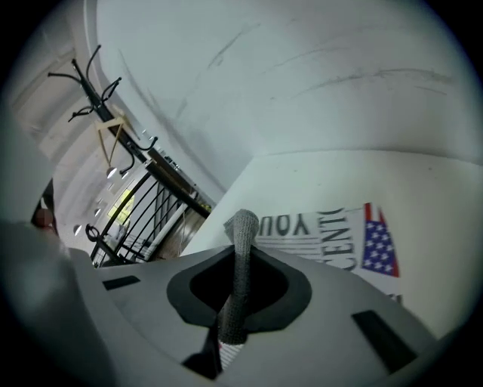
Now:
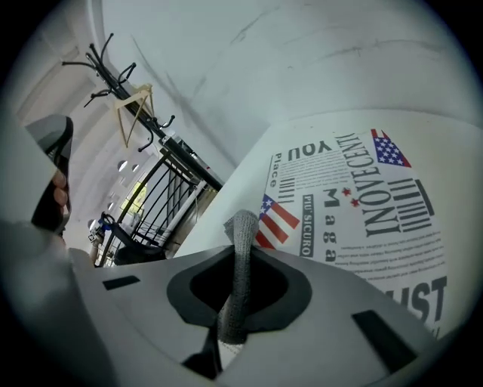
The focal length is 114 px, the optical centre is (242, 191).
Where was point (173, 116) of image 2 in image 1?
[156, 138]
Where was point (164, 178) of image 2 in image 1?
[152, 189]
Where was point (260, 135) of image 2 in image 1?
[243, 165]
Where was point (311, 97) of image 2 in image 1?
[297, 132]
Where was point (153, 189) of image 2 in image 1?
[141, 200]
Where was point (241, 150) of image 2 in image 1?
[225, 175]
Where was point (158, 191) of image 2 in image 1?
[145, 203]
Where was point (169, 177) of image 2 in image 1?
[157, 188]
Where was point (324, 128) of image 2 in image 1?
[309, 175]
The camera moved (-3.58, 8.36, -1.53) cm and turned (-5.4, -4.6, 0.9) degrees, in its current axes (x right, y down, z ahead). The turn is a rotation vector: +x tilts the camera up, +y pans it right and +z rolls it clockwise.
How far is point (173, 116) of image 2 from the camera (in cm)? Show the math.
In image 1: (156, 138)
Lens distortion: too large to triangulate
Depth by eye ≈ 47.7 cm
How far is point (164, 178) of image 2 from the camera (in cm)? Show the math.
In image 1: (152, 189)
Lens distortion: too large to triangulate
Depth by eye ≈ 256.1 cm
